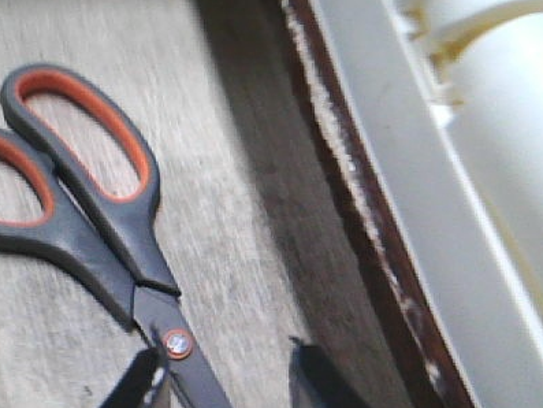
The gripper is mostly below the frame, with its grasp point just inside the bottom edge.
The approach depth from the fingertips to the scissors at (95, 233) is about 0.123 metres.
